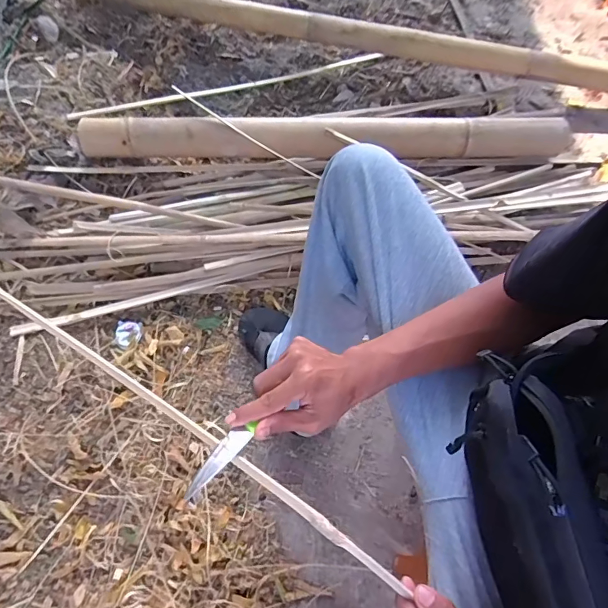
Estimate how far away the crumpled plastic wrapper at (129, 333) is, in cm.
83.8
